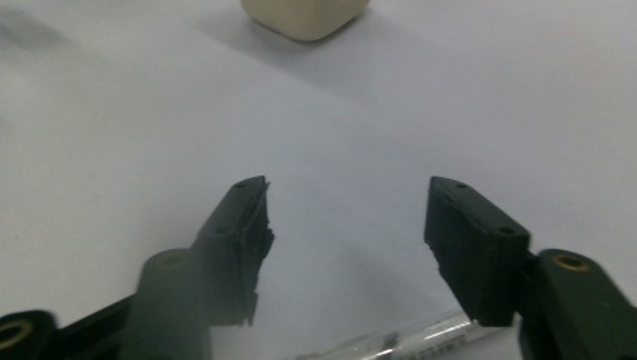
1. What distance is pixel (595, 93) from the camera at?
The estimated depth of pixel (595, 93) from the camera is 196 millimetres.
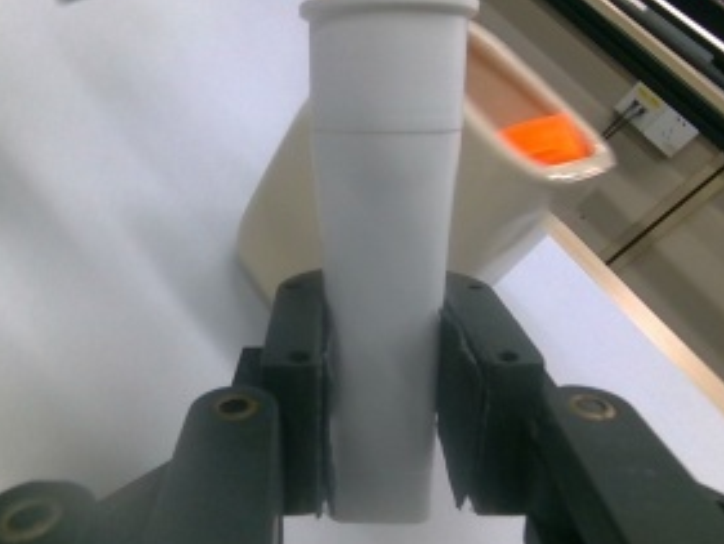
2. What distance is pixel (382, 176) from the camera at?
The estimated depth of pixel (382, 176) from the camera is 82 millimetres.
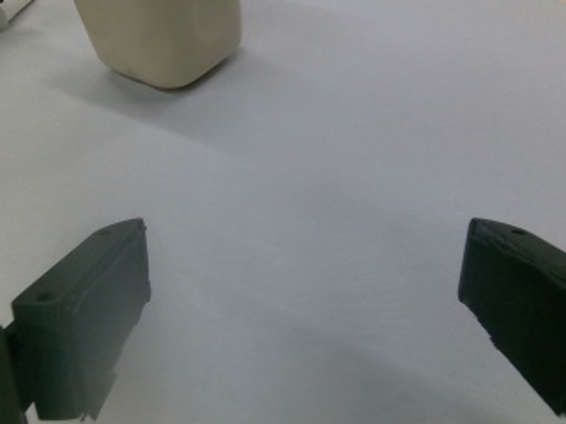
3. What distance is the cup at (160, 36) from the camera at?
The estimated depth of the cup at (160, 36) from the camera is 207 millimetres.
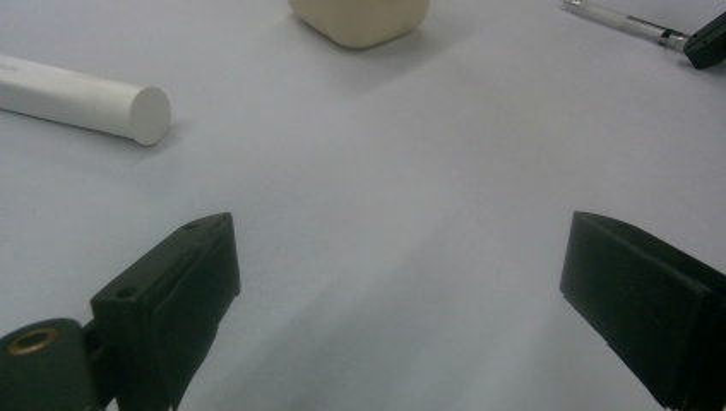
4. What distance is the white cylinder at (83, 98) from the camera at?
The estimated depth of the white cylinder at (83, 98) from the camera is 160 millimetres.
